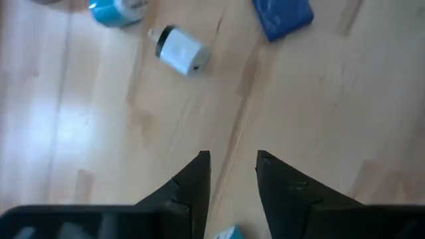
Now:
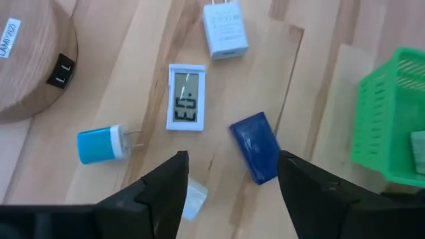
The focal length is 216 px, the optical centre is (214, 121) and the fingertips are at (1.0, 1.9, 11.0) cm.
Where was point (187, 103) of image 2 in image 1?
out of view
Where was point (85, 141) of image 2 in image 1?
out of view
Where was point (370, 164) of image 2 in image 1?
out of view
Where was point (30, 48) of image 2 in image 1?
out of view
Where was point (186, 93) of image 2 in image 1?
out of view
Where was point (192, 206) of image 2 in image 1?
[183, 56]
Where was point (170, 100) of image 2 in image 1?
out of view
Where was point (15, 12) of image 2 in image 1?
out of view
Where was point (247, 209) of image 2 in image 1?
[259, 78]
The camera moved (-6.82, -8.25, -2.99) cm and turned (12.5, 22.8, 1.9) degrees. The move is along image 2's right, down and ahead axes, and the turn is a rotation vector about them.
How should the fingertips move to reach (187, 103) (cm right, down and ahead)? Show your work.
In image 1: out of view, so can't triangulate
Depth by eye: about 20.1 cm
Right of the camera = (x - centre x) * depth / focal length = (187 - 214) * 20.1 / 216 = -2.5 cm
Down from the camera = (y - centre y) * depth / focal length = (103 - 121) * 20.1 / 216 = -1.7 cm
Offset = (right, down, depth) - fingertips = (-2.5, -1.7, 20.1) - (1.0, 1.9, 11.0) = (-3.5, -3.6, 9.1) cm
Between the fingers? no
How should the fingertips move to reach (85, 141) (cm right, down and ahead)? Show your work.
In image 1: out of view, so can't triangulate
Depth by eye: about 17.5 cm
Right of the camera: about -10.6 cm
Down from the camera: about 1.7 cm
Offset = (right, down, depth) - fingertips = (-10.6, 1.7, 17.5) - (1.0, 1.9, 11.0) = (-11.6, -0.2, 6.5) cm
Between the fingers? no
